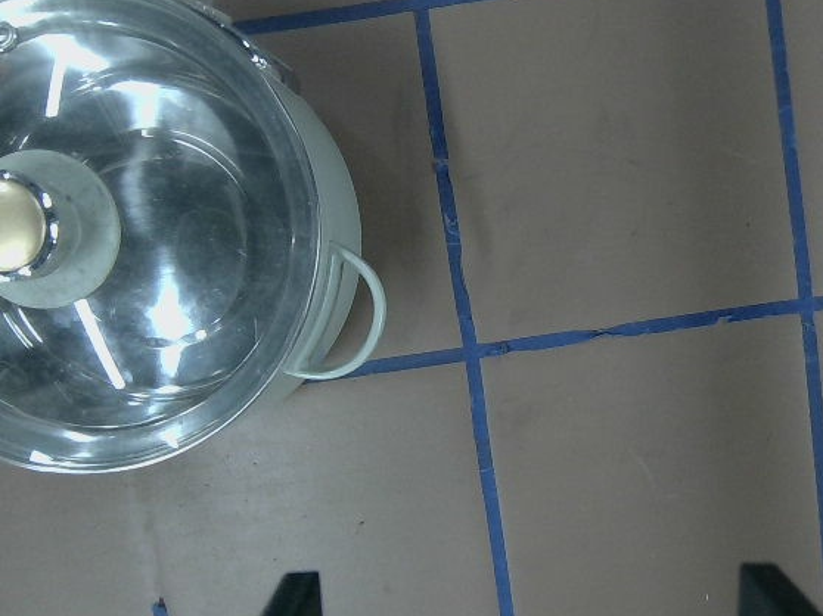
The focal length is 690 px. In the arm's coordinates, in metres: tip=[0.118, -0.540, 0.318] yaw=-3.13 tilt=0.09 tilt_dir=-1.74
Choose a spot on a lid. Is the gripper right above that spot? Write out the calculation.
Lid: at (158, 224)
Going straight down, the gripper lands at: (486, 406)
Error right in the image: about -0.203 m
Error up in the image: about 0.125 m
Image right, in the arm's axes = (cos(yaw), sin(yaw)) = (cos(-3.13), sin(-3.13)) = (-1.000, -0.012)
Image up, in the arm's axes = (-sin(yaw), cos(yaw)) = (0.012, -1.000)
Move = error right * image right + error up * image up = -0.203 * (-1.000, -0.012) + 0.125 * (0.012, -1.000) = (0.205, -0.123) m
Target = tip + move = (0.118, -0.540) + (0.205, -0.123) = (0.323, -0.663) m
Length of the move = sqrt(0.205^2 + (-0.123)^2) = 0.239 m
Lined up (within 0.02 m)? 0.239 >= 0.02, so no
